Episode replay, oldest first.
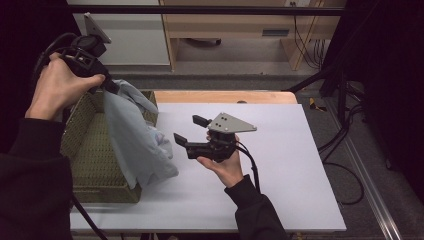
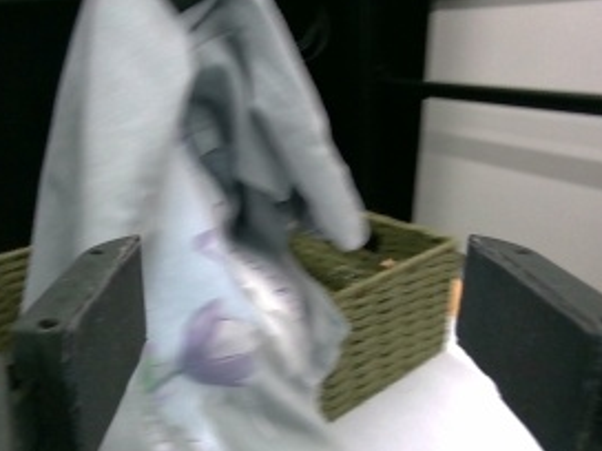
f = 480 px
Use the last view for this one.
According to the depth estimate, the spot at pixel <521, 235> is 1.59 m from the camera.
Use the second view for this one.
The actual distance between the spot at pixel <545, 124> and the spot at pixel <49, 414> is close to 1.61 m.
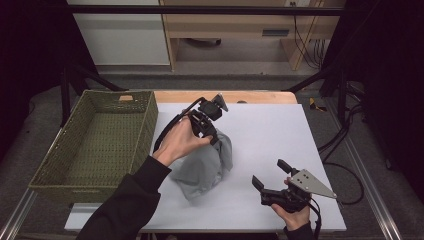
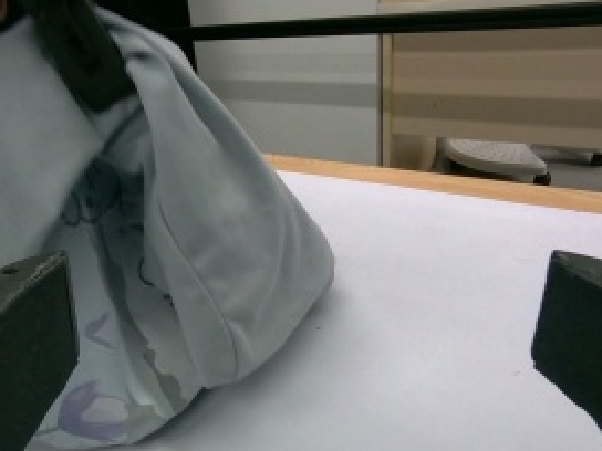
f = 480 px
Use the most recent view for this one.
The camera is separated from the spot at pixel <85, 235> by 0.21 m.
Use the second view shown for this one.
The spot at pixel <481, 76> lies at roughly 1.54 m from the camera.
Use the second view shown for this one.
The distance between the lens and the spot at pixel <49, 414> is 0.07 m.
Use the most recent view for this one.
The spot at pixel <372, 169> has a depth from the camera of 0.60 m.
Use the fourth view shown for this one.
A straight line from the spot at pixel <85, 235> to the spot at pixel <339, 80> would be 1.52 m long.
